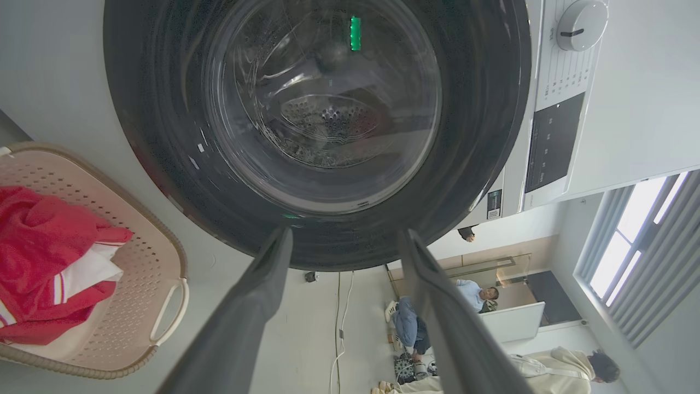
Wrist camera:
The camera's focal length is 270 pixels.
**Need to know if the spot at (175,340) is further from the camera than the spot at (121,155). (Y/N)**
Y

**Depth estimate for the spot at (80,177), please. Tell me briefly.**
Approximately 338 millimeters.

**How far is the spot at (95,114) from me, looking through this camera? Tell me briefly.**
293 millimeters from the camera.

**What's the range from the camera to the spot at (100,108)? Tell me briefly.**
Roughly 289 millimeters.

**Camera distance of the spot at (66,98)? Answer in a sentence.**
That's 279 millimeters.

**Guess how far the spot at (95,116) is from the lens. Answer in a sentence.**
The depth is 295 millimeters.

